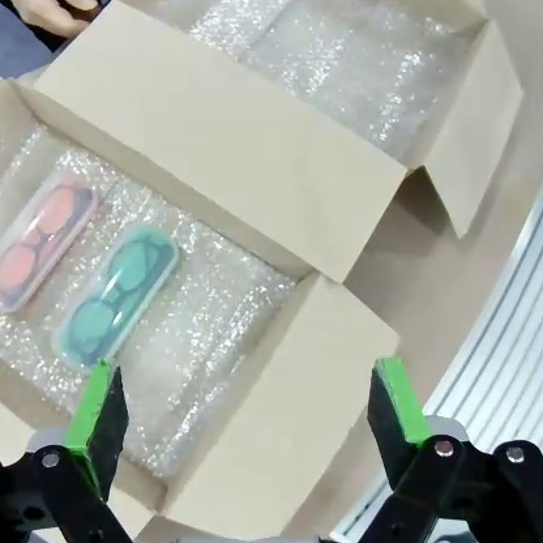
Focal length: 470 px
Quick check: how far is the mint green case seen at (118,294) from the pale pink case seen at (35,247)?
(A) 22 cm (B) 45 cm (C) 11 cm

(C)

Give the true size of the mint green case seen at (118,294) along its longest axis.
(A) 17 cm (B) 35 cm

(A)

